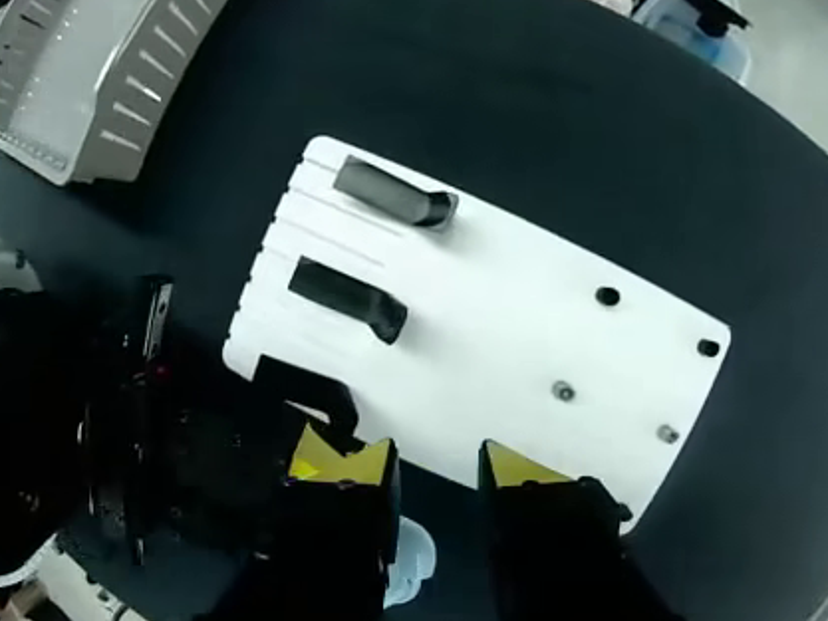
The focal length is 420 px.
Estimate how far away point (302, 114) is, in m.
0.25
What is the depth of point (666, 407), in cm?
22.9
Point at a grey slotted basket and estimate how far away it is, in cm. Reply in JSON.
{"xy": [102, 96], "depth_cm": 18.1}
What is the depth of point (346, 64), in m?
0.25
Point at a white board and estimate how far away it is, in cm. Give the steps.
Position in the image: (507, 328)
Opposite edges: (417, 463), (529, 224)
Size in the image = √((529 − 417)² + (463 − 224)²) = 264 px
Actual size ≈ 15.7 cm
Distance = focal length × actual size ÷ size in the image = 420 × 15.7 ÷ 264 = 25.0 cm
